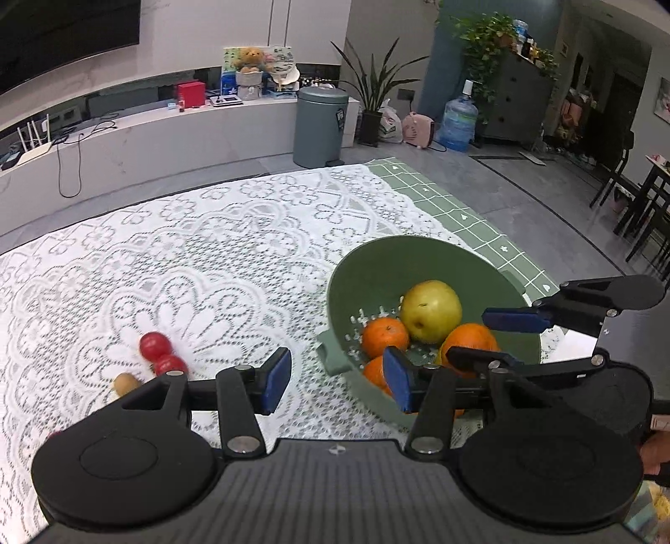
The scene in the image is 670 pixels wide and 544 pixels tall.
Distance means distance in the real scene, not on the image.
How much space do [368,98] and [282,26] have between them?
2.300 feet

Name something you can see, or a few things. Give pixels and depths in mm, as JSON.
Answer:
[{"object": "low white counter", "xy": [125, 142], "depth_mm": 1070}, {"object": "green colander bowl", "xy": [419, 259], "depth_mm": 318}, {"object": "yellow pear", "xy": [431, 309], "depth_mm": 278}, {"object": "small brown fruit", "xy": [125, 382], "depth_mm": 211}, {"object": "grey bin", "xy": [320, 125], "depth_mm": 1352}]

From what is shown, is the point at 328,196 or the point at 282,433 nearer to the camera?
the point at 282,433

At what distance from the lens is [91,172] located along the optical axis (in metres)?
1.045

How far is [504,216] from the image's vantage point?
58.26 inches

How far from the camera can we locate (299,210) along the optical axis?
46.5cm

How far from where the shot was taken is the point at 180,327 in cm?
28.6

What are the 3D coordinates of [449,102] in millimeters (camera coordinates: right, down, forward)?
(861, -1346, 1986)

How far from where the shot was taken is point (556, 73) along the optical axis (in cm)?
218.3

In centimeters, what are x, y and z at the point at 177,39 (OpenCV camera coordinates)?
(-78.4, -118.4, 104.4)

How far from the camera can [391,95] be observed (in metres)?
1.969

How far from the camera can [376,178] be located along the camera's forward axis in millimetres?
582

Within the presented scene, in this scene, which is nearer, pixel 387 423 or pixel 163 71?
pixel 387 423

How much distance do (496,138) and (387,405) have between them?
2948mm

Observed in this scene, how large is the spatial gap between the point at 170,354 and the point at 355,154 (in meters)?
1.698

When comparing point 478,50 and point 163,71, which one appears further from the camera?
point 478,50

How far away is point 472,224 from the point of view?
1.679 feet

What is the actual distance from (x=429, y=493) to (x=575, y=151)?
5358 mm
